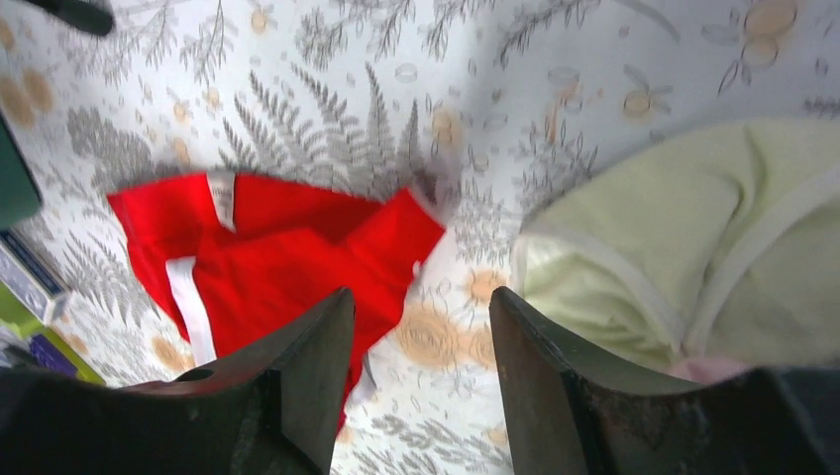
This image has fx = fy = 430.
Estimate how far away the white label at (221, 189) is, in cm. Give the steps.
Actual span ≈ 3.5 cm
Opposite edges: (221, 171), (221, 224)
Apparent span = 224 - 171 = 53 px
Depth = focal length * actual span / apparent span = 430 * 3.5 / 53 = 28.4 cm
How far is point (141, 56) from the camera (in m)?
0.252
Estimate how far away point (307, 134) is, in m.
0.225
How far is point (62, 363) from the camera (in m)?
0.489
